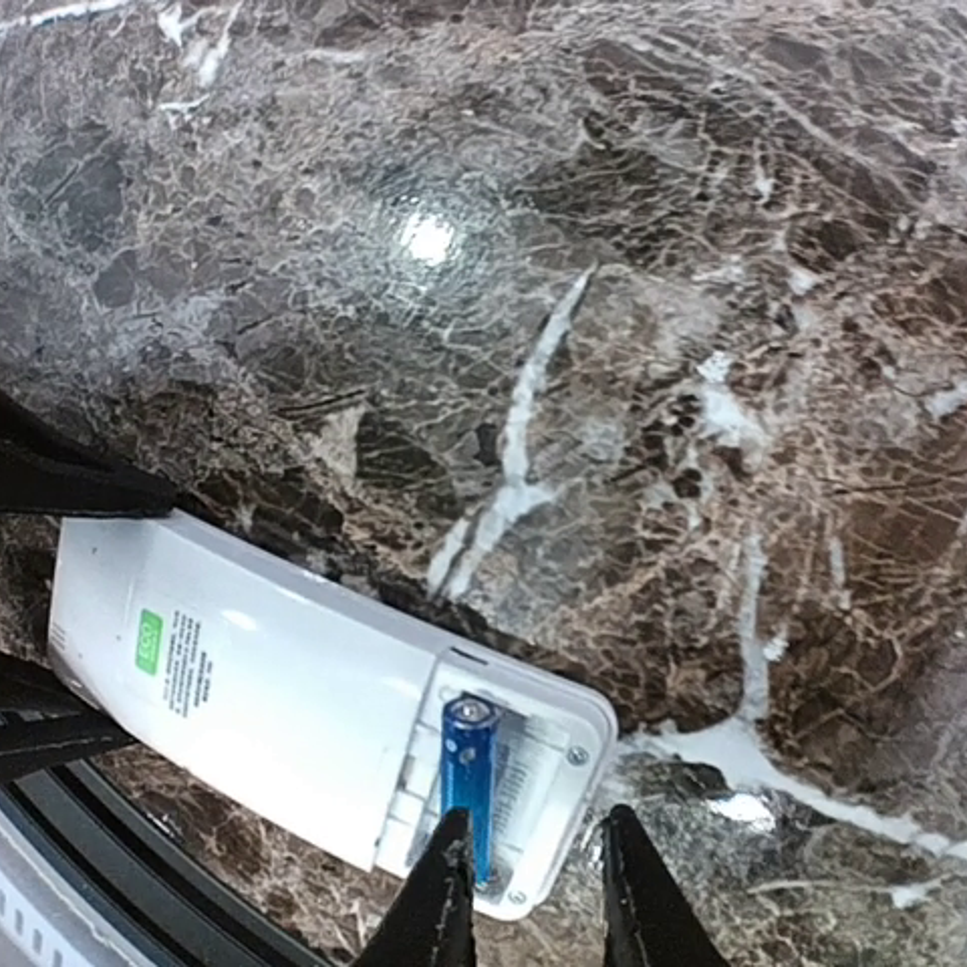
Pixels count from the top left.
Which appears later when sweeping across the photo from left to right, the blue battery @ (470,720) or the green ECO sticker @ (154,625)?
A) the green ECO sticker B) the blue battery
B)
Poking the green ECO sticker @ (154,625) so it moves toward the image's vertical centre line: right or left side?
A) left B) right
A)
